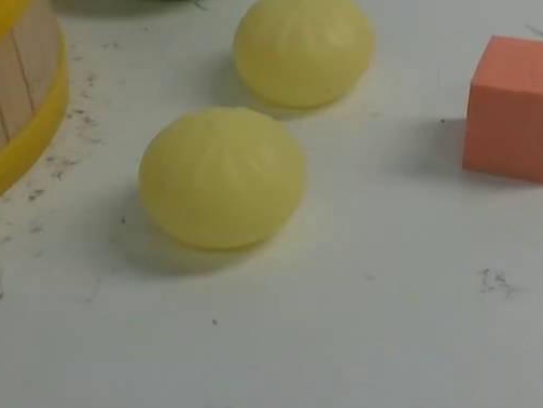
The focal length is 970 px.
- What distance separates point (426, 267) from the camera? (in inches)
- That's 12.3 inches.
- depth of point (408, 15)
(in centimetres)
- Roughly 44.2 centimetres.
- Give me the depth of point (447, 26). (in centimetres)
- Point (447, 26) sits about 43.3 centimetres away.
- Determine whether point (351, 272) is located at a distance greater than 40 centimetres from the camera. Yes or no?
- No.
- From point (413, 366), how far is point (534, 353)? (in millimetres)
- I get 36 millimetres.
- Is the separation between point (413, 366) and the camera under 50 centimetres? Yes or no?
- Yes.
